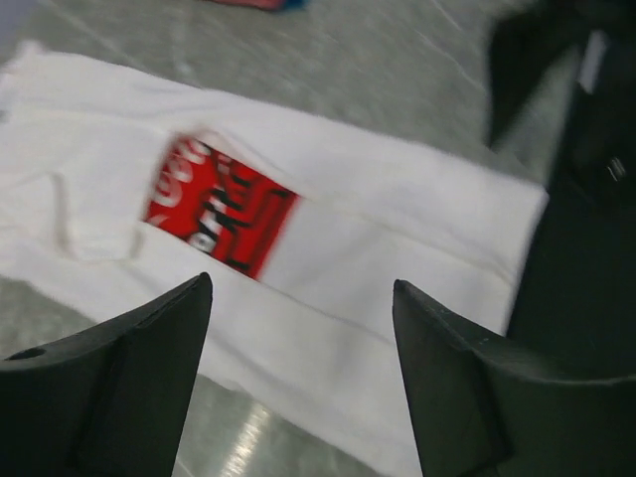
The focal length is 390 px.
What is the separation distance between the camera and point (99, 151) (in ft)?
1.404

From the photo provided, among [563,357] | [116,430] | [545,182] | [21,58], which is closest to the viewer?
[116,430]

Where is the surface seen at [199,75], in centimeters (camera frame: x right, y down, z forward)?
(-14.3, -20.2, 47.1)

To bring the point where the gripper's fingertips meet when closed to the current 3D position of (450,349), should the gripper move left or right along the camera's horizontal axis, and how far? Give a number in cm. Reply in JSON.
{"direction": "right", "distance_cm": 3.6}

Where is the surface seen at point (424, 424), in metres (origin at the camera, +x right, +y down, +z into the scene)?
(0.030, 0.051, 0.106)

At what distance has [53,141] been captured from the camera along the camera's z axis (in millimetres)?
439

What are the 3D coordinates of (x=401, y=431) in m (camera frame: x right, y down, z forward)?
(0.067, 0.151, 0.305)

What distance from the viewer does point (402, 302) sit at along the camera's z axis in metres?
0.136

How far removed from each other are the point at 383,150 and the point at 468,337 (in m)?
0.338

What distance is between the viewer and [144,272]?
14.58 inches

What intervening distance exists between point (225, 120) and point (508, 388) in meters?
0.425

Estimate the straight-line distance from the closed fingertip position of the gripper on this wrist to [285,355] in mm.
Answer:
203

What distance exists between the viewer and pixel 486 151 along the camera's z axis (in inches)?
15.94

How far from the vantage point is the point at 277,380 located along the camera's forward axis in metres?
0.326

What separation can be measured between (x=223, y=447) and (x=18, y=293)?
25.5 cm

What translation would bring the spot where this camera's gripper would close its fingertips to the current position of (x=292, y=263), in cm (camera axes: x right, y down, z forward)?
(-1.7, 0.4, 22.0)

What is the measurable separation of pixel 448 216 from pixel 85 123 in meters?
0.414

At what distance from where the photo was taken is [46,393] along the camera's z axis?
6.0cm

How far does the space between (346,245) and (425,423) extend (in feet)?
0.887

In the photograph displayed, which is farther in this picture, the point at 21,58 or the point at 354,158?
the point at 21,58

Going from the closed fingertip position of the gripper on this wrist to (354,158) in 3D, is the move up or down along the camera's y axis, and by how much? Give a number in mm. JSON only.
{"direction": "up", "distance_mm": 103}

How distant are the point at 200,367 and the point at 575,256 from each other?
0.353 m

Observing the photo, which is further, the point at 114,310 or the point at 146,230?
the point at 146,230

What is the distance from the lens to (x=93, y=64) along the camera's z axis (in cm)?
47.3

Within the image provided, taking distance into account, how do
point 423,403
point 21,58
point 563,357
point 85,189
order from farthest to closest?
point 21,58
point 85,189
point 563,357
point 423,403

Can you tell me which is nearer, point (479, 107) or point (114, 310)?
point (114, 310)

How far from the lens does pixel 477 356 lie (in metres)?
0.078
